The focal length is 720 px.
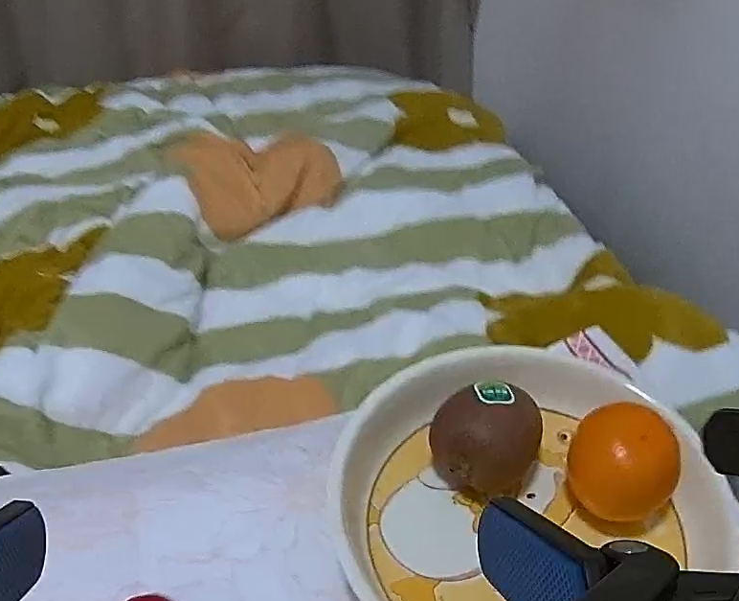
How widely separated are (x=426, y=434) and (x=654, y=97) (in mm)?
762

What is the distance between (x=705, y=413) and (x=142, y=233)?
0.579 metres

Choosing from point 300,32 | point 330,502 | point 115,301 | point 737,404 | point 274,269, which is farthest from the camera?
point 300,32

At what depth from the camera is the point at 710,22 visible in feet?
2.581

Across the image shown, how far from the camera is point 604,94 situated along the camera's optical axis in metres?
1.024

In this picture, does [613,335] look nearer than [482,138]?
Yes

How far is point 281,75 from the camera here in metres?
1.225

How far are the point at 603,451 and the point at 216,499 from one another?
7.27 inches

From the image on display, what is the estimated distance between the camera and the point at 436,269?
795 mm

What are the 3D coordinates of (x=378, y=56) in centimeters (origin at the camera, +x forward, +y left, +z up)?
(146.6, -3.0, 51.8)

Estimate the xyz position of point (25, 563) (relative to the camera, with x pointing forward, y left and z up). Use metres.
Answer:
(0.120, 0.066, -0.051)

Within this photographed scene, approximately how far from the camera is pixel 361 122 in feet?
3.377

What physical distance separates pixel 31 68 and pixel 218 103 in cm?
44.1

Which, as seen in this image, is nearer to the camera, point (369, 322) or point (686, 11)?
point (369, 322)

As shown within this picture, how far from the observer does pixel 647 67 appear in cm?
92.0

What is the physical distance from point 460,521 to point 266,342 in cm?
39.9

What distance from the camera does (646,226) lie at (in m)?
0.996

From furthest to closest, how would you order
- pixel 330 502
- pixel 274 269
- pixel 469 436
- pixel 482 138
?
pixel 482 138 → pixel 274 269 → pixel 469 436 → pixel 330 502

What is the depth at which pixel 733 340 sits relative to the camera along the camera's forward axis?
595 millimetres

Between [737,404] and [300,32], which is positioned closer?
[737,404]

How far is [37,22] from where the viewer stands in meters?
1.180

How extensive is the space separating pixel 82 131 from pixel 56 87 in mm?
264

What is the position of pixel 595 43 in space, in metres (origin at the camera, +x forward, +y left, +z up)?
(1.013, -0.355, 0.391)
